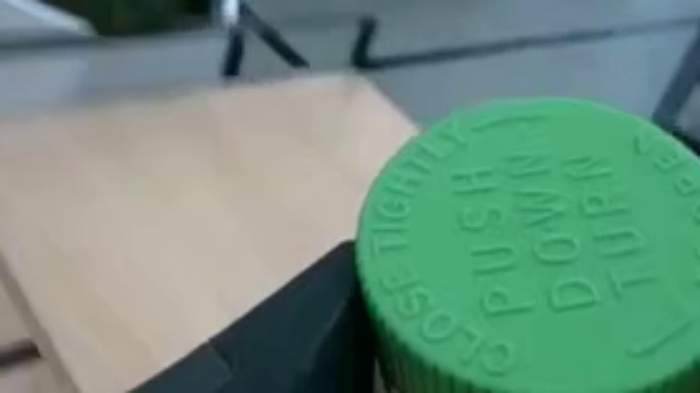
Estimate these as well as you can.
Point (205, 296) appears at a camera distance of 28.5 centimeters.
The distance from the camera to point (147, 21) is 44.4 centimeters.
Of the pair point (66, 321) and point (514, 369), the one farther out is point (66, 321).
